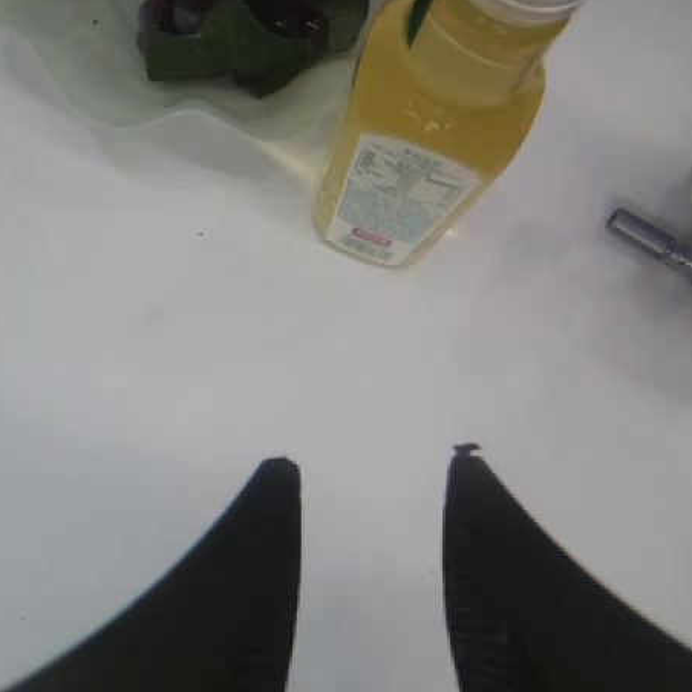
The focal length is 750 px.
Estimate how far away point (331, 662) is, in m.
0.321
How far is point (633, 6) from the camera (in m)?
0.417
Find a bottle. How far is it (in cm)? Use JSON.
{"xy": [449, 71], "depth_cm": 21.3}
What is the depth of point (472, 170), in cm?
24.4
